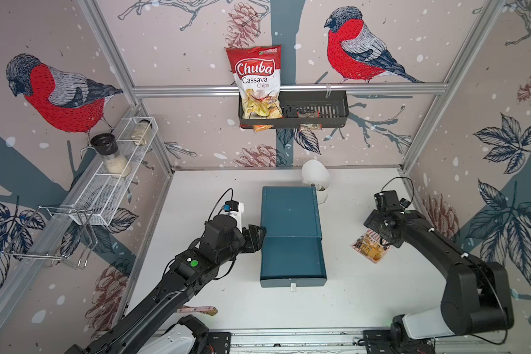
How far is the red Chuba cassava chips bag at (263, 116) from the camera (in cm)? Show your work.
Edge pixels: (243, 116), (283, 116)
Actual size ~ 14.2 cm
Size in the image = 283 - 243 = 40 px
Focal length ~ 250 px
Depth = focal length * actual size / size in the image = 250 * 14.2 / 40 = 88.8 cm
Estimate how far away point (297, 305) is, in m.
0.82
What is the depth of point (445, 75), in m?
0.93
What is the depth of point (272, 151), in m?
1.22
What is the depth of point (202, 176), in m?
1.23
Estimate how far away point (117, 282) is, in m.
0.87
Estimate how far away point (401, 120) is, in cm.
110.7
